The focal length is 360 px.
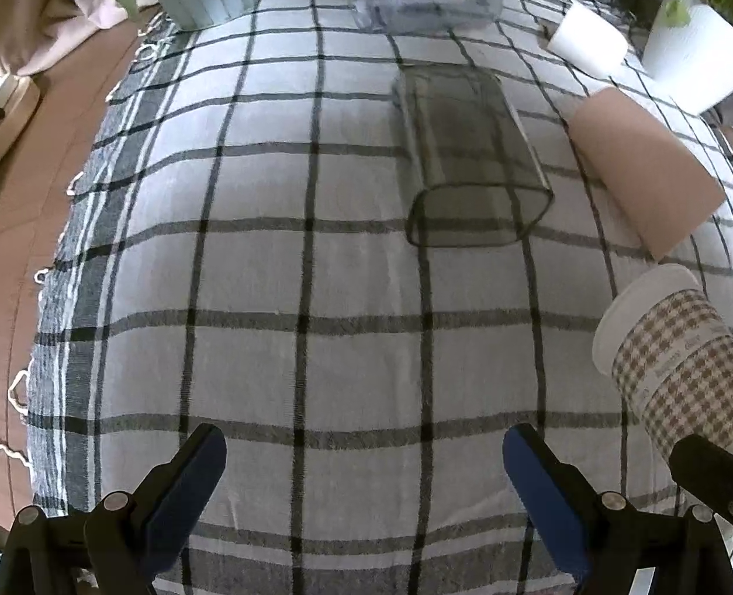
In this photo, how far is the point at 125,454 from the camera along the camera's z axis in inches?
5.70

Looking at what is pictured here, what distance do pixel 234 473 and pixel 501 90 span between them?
23.8cm

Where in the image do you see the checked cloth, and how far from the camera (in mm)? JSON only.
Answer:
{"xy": [263, 281], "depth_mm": 176}

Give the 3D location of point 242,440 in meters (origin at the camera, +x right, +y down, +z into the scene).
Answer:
(-0.058, 0.066, 0.152)

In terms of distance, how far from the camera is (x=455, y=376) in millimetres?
164

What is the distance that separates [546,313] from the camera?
0.575 ft

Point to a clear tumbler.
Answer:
[426, 4]

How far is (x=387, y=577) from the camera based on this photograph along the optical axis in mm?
132

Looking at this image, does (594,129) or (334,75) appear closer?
(594,129)

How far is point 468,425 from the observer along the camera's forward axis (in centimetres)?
15.6

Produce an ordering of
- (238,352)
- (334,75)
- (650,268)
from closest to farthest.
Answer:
1. (238,352)
2. (650,268)
3. (334,75)

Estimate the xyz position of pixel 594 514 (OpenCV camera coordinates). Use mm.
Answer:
(53, 48, 59)

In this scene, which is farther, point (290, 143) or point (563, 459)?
point (290, 143)

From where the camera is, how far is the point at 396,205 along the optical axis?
0.192 m

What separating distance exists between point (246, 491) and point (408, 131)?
0.182 m

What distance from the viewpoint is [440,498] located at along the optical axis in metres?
0.145

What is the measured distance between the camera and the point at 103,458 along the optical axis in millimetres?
143

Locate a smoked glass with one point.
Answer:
(470, 164)

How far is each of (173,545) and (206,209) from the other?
0.574 feet

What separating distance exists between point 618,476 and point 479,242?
0.156 metres
